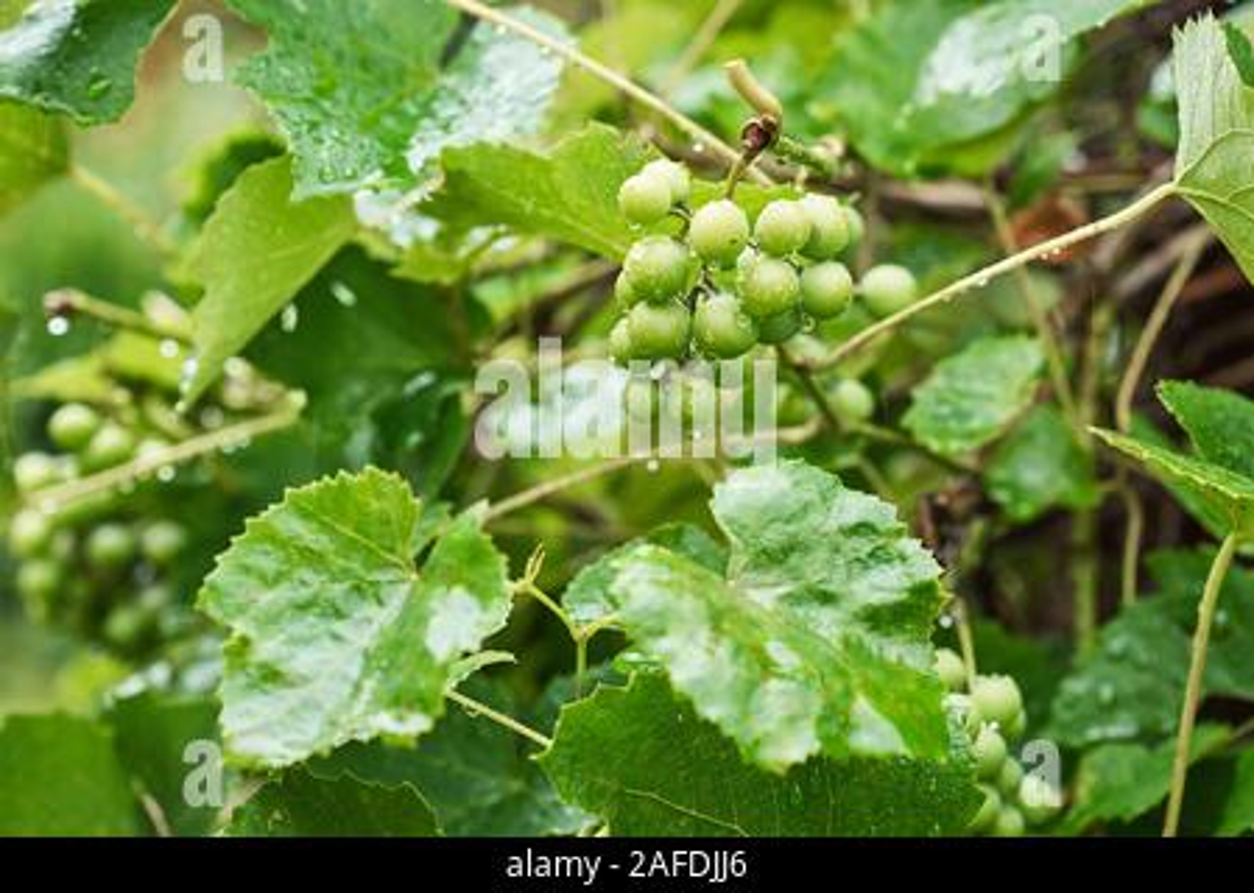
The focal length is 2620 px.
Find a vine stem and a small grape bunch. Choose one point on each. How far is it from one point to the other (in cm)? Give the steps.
Vine stem: at (1001, 272), depth ≈ 62.3 cm
Small grape bunch: at (735, 272), depth ≈ 60.3 cm
Offset across the image ≈ 6.4 cm
Depth offset = 62.3 - 60.3 = 2.0 cm
Total distance = √(offset across the image² + depth offset²) = √(6.4² + 2.0²) = 6.7 cm
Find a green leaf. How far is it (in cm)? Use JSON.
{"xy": [730, 793], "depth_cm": 59.3}
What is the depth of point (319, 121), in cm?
65.3
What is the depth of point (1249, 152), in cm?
60.8
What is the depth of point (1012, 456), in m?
0.772
